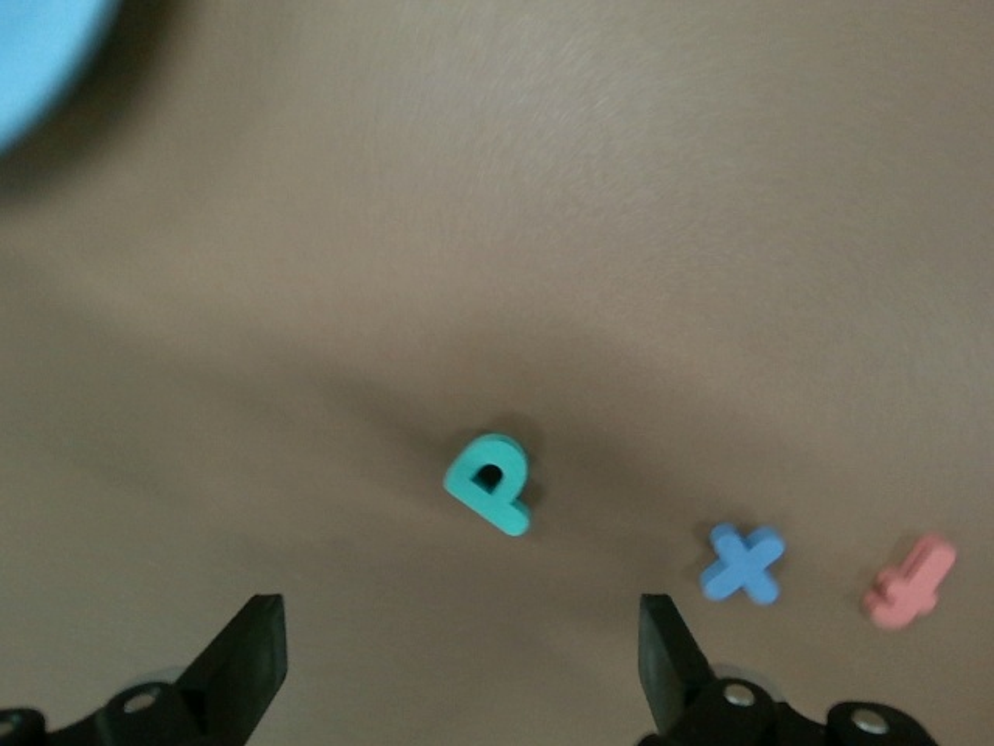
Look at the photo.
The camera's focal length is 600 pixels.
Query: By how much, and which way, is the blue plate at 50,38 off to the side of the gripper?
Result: Should be 10.7 cm to the left.
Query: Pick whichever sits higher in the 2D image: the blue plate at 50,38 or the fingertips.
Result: The blue plate at 50,38 is higher in the 2D image.
